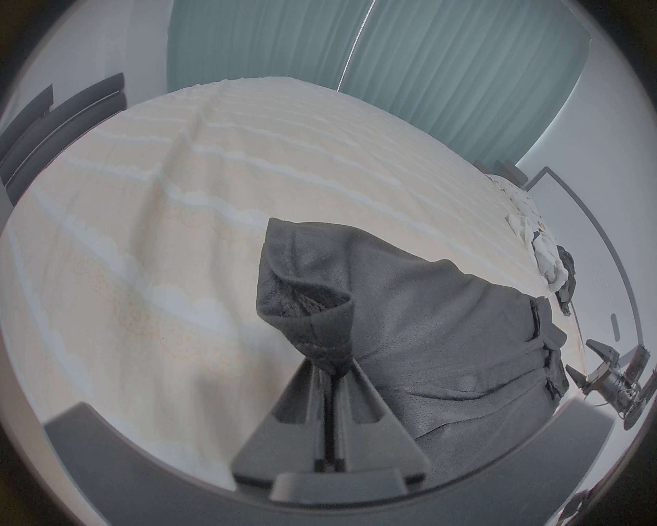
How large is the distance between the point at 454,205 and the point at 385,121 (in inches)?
20.47

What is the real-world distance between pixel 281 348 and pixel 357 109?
2.530ft

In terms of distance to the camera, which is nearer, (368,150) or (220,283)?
(220,283)

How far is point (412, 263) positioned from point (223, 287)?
145mm

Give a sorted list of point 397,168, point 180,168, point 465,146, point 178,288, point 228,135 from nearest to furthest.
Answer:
point 178,288 → point 180,168 → point 228,135 → point 397,168 → point 465,146

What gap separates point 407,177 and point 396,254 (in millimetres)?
191

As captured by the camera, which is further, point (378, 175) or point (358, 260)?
point (378, 175)

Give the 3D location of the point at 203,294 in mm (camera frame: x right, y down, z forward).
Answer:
(-67, 17, 83)

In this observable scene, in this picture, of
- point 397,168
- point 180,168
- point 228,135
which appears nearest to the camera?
point 180,168

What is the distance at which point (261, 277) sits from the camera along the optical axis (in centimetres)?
10.2

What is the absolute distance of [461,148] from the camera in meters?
1.11

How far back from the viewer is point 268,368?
7.6 cm

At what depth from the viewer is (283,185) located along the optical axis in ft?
0.50

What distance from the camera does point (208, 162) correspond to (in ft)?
0.46

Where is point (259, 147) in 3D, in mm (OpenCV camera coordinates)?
(-80, -136, 178)

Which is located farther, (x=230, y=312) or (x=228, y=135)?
(x=228, y=135)

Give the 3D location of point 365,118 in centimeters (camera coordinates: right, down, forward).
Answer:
(11.9, -44.4, 44.6)

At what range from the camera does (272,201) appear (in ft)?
0.46

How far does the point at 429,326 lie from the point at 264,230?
5.74 inches

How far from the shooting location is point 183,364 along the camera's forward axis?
0.204 ft

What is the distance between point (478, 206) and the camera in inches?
14.00

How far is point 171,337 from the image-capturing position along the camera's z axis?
0.216 feet

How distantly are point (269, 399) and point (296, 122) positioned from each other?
0.36m
